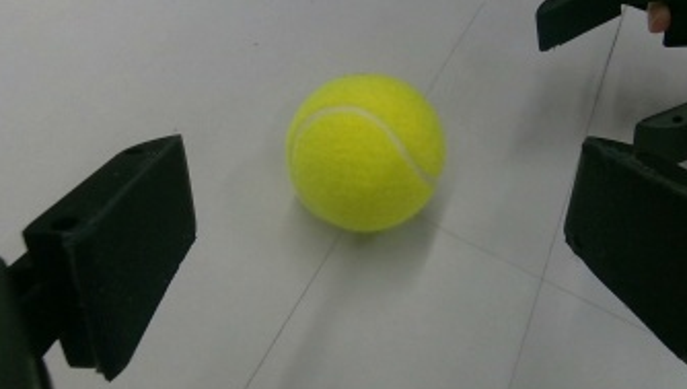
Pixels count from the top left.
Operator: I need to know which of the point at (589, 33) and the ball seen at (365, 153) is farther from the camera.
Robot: The point at (589, 33)
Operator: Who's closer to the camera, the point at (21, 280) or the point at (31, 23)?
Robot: The point at (21, 280)
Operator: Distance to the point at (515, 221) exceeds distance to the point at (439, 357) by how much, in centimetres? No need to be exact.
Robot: 4 cm
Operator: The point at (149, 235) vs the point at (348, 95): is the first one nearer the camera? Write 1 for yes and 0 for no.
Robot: 1
